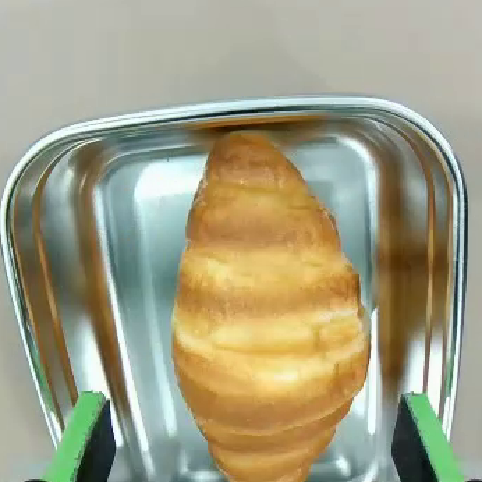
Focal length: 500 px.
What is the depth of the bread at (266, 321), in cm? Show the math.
Actual size ≈ 6.1 cm
Edge pixels: (173, 321), (364, 321)
Size in pixels = 364 − 173 = 191 px
Depth = focal length × actual size ÷ size in pixels = 500 × 6.1 ÷ 191 = 16.0 cm
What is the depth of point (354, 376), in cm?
15.9
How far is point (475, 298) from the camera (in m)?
0.192
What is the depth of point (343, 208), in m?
0.179
